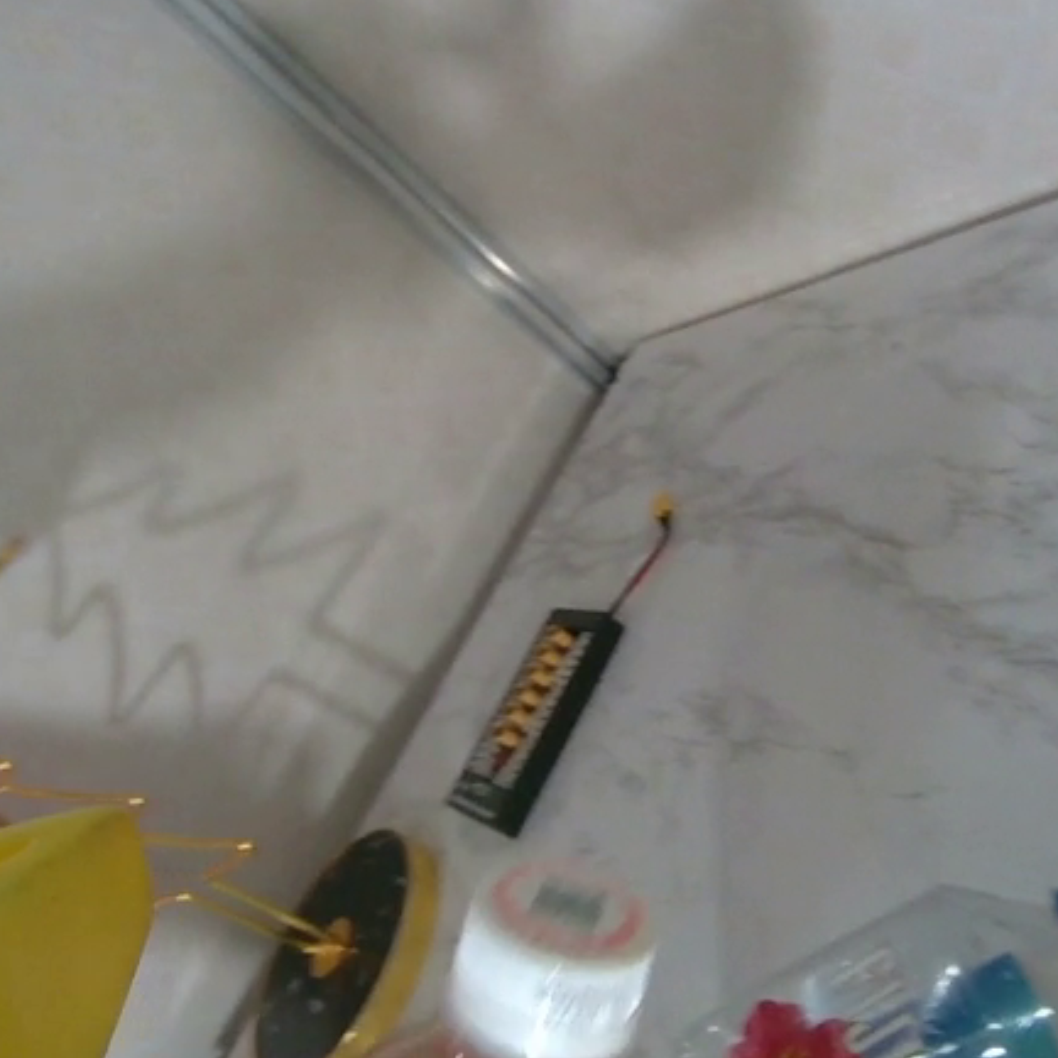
1. Of the white cap at x=552, y=961 and the black battery pack at x=525, y=735, is the black battery pack at x=525, y=735 the one that isn't nearer the camera?
A) no B) yes
B
2. Would a depth camera at this viewpoint give the white cap at x=552, y=961 a lesser depth reading than the black battery pack at x=525, y=735?
A) yes B) no
A
